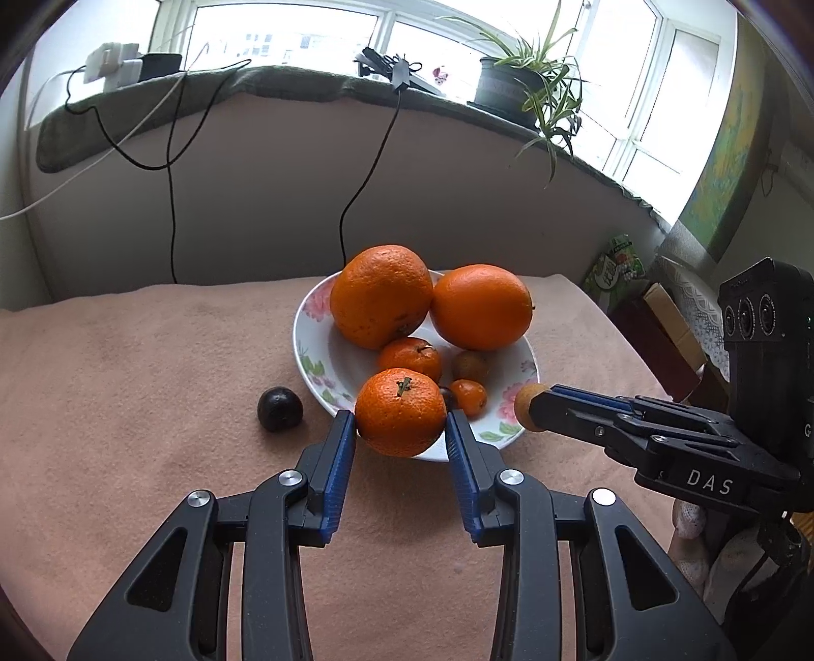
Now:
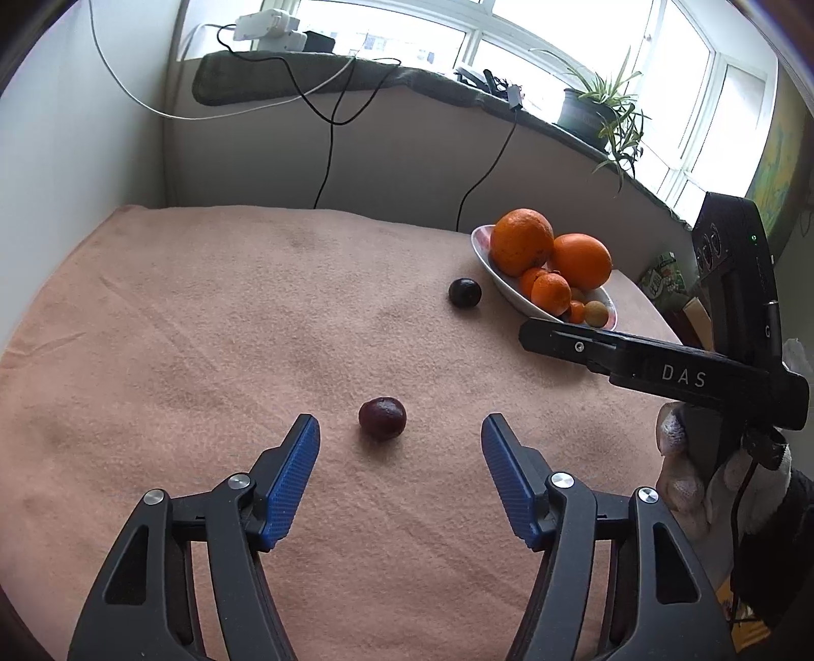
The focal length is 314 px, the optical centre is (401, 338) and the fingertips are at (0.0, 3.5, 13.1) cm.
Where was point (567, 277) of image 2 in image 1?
[456, 341]
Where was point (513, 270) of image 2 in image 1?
[368, 344]
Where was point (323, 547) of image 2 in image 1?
out of view
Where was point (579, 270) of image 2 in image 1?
[476, 324]
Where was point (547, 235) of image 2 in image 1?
[414, 285]
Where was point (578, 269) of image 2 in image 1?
[475, 324]
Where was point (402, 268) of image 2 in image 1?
[207, 376]
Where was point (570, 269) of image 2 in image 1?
[462, 325]
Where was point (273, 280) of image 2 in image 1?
[77, 421]
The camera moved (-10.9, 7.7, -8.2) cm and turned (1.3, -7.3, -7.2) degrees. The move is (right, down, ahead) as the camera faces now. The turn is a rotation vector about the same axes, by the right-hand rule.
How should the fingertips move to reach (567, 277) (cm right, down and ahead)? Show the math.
Match in image 1: (456, 341)
Lens distortion: too large to triangulate
Depth by eye ≈ 29.5 cm
Right of the camera ≈ 17.6 cm
Down from the camera ≈ -6.4 cm
From the fingertips = (right, down, depth) - fingertips = (17.6, -6.4, 29.5) - (0.0, 3.5, 13.1) = (17.6, -9.9, 16.4) cm
Would the fingertips close on that exact spot? no
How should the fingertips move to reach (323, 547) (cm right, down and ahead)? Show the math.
Match in image 1: out of view, so can't triangulate
Depth by eye ≈ 11.1 cm
Right of the camera ≈ -3.4 cm
Down from the camera ≈ 9.1 cm
From the fingertips = (right, down, depth) - fingertips = (-3.4, 9.1, 11.1) - (0.0, 3.5, 13.1) = (-3.4, 5.6, -2.0) cm
Would the fingertips close on that exact spot? no
